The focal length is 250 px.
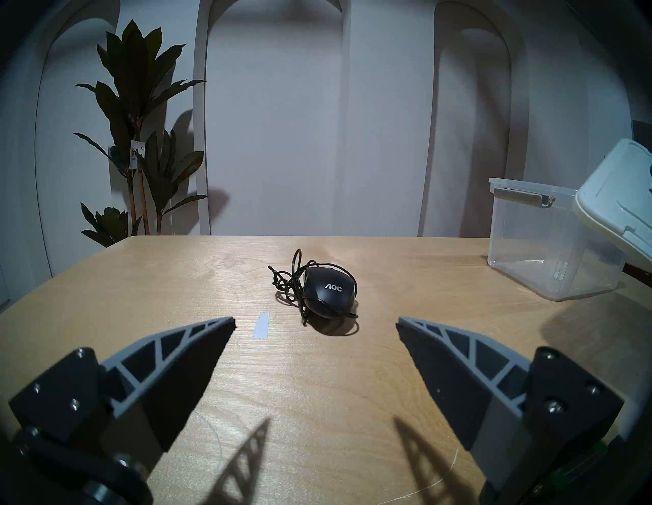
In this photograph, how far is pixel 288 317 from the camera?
266 mm

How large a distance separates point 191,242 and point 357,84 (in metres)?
1.223

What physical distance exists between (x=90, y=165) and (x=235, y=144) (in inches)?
37.10

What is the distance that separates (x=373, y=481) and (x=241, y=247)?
0.441 metres

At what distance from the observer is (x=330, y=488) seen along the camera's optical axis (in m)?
0.109

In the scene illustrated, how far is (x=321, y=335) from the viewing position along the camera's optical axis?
238 millimetres

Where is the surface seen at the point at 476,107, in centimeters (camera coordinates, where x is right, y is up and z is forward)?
(107.9, 99.7, 152.9)

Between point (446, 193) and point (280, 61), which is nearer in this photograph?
point (280, 61)

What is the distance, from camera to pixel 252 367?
19.4cm

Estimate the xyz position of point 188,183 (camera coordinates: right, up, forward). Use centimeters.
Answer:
(-70.4, 35.7, 125.8)

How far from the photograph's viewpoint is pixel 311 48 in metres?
1.293

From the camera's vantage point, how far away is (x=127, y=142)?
3.076ft

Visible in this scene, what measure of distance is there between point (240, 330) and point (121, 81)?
1177mm

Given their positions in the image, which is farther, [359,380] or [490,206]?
[490,206]

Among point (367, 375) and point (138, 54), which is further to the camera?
point (138, 54)

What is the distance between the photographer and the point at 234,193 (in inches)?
58.37

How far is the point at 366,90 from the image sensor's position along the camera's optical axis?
1.244m
